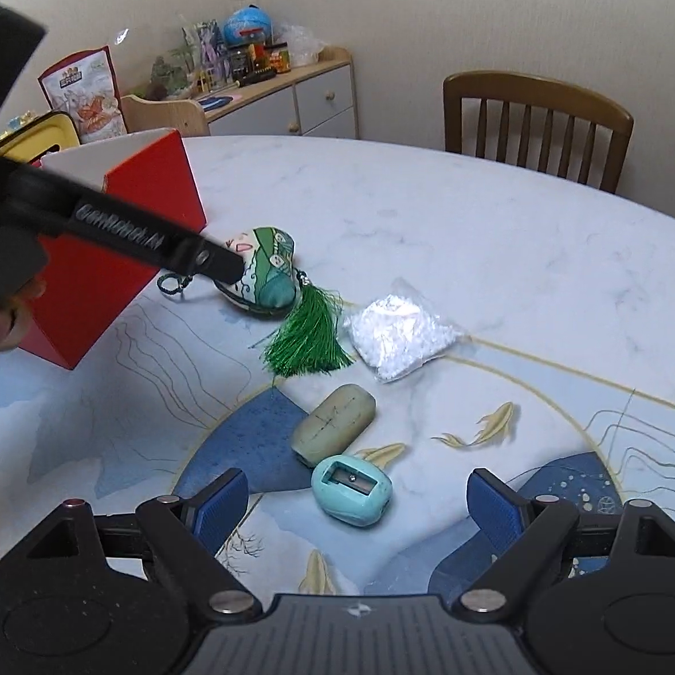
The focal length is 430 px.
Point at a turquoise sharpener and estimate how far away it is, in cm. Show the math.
Location: (350, 488)
Edges: (336, 518), (363, 459)
Apparent size = √((363 - 336)² + (518 - 459)²) = 65 px
Actual size ≈ 3.0 cm
Distance = focal length × actual size / apparent size = 430 × 3.0 / 65 = 19.8 cm
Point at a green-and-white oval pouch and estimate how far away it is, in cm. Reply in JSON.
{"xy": [268, 289], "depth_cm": 27.9}
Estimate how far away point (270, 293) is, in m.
0.28
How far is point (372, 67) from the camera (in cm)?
95.5
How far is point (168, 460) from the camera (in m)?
0.23
